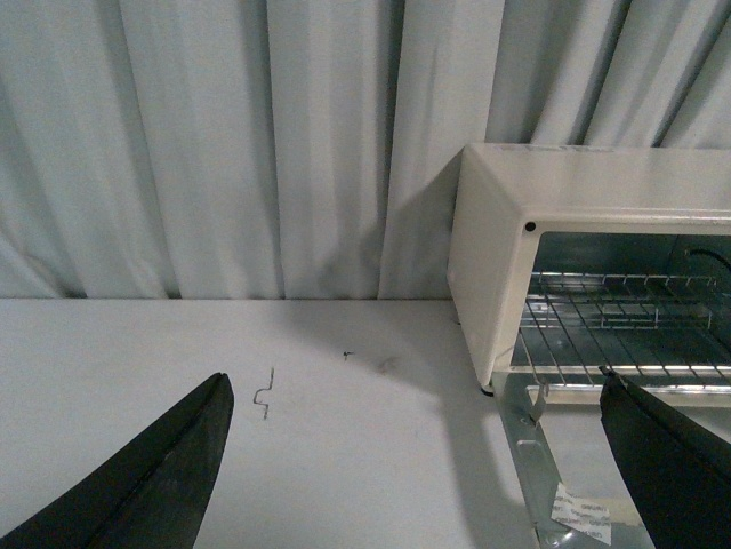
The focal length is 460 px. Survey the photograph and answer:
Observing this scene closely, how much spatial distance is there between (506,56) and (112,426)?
1.663ft

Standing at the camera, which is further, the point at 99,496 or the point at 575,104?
the point at 575,104

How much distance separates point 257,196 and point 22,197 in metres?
0.260

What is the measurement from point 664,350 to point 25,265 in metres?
0.715

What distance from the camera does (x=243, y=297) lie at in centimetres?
57.2

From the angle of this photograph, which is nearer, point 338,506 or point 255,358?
point 338,506

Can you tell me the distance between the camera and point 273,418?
419 mm

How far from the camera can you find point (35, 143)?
447mm

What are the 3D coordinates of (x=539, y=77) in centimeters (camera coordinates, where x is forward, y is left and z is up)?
(45.9, -17.7, 20.6)

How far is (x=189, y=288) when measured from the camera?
55.6cm

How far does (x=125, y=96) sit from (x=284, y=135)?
15.5cm

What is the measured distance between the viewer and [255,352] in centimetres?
49.4

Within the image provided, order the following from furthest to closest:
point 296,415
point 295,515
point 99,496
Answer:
point 296,415
point 295,515
point 99,496

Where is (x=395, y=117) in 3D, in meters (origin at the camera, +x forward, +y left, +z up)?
(0.449, -0.030, 0.162)

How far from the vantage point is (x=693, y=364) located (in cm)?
40.8

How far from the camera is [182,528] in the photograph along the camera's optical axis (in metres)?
0.079

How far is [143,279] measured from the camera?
546mm
